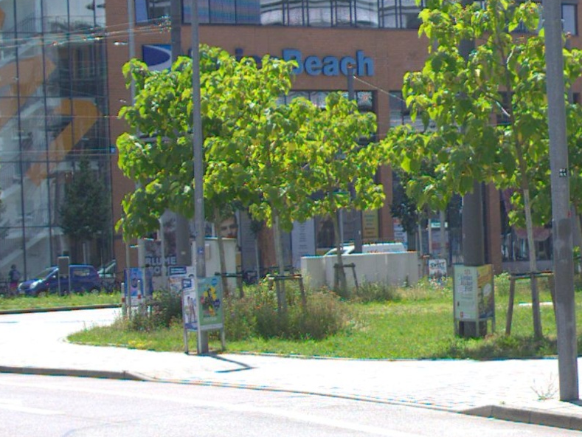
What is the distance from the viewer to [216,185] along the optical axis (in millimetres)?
51721

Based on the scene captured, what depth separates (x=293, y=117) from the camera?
5238cm

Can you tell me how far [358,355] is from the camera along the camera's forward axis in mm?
38742

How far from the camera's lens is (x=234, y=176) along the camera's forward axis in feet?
154

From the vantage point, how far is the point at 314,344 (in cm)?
4242

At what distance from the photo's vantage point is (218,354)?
139ft

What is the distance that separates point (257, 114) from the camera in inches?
1839

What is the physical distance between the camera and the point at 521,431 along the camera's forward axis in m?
24.3
